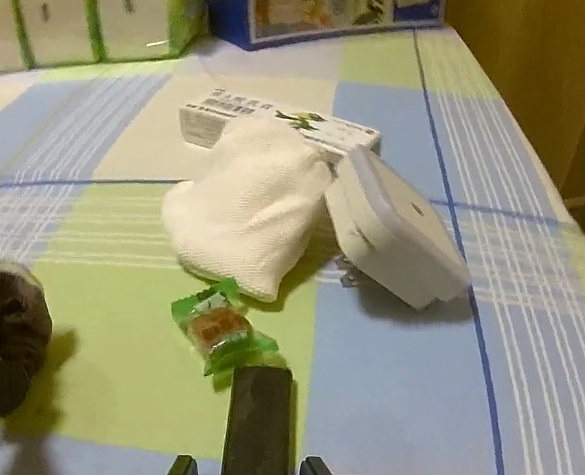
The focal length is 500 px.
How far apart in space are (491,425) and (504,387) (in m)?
0.021

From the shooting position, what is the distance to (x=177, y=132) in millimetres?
358

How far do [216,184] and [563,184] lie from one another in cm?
75.4

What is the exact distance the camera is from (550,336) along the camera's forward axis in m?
0.222

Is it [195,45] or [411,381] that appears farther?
[195,45]

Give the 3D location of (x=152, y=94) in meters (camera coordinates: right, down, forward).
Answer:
(-0.114, -0.125, 0.413)

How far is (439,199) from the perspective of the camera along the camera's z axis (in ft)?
0.994

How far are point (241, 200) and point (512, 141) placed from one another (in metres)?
0.249

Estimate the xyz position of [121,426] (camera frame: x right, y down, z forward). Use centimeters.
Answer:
(-6.4, 7.0, 17.5)

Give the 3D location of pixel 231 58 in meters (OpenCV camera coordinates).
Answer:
(-0.056, -0.178, 0.479)

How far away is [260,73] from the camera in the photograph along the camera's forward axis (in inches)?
17.58

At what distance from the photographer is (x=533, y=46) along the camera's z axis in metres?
0.660

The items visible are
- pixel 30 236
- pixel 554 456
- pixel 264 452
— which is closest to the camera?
pixel 264 452

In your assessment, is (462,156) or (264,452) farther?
(462,156)

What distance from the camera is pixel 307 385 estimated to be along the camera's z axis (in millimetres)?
195

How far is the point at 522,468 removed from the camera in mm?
167

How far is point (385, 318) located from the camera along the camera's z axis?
225 millimetres

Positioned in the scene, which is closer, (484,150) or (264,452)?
(264,452)

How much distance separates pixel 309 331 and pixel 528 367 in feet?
0.330

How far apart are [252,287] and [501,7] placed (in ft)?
2.054

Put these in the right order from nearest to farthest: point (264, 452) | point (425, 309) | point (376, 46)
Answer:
point (264, 452), point (425, 309), point (376, 46)

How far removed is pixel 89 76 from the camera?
456 mm

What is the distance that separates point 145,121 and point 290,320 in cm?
22.4
